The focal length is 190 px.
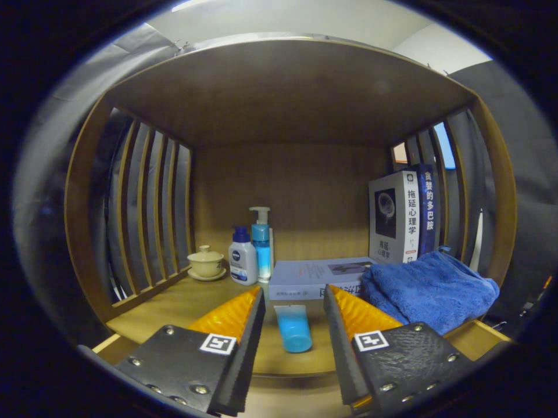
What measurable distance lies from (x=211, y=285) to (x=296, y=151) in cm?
40.9

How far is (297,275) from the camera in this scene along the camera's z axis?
33.5cm

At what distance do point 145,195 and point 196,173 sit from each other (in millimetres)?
212

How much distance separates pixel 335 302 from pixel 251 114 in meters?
0.349

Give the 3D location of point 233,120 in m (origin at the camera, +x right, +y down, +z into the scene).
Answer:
(-0.092, -0.198, 0.327)

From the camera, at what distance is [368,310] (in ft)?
0.298

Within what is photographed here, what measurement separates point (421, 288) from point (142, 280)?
0.424 metres

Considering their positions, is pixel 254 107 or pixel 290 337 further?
pixel 254 107

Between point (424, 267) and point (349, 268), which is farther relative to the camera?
point (349, 268)

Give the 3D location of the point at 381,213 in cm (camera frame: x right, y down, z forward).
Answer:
(22.0, 1.1, 37.1)

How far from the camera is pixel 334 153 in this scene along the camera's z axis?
45.6 cm

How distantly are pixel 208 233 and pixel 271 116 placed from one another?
1.137 ft

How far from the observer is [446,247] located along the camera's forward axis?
22.0 centimetres

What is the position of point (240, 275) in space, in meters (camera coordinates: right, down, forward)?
(-0.079, 0.152, 0.357)

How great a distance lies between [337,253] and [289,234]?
13.4 centimetres

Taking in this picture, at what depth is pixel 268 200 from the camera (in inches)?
18.12

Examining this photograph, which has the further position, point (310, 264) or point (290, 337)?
point (310, 264)

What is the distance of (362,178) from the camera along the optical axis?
450 mm

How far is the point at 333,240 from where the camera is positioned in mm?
448

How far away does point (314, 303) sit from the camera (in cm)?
26.8

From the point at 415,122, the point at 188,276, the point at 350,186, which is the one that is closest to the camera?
the point at 415,122

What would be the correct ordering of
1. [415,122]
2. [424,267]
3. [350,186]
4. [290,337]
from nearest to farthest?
[290,337] → [424,267] → [415,122] → [350,186]

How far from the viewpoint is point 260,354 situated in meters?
0.144
